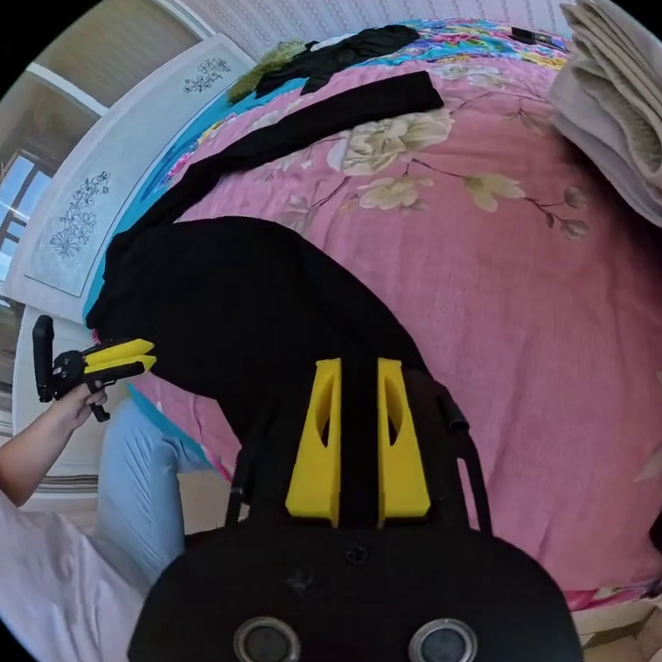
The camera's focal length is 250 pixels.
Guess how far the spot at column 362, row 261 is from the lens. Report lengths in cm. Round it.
20 cm.
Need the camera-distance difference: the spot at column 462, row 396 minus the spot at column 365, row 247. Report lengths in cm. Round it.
-7 cm.
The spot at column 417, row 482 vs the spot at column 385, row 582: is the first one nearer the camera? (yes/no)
No.
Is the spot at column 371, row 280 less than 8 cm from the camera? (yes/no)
No.
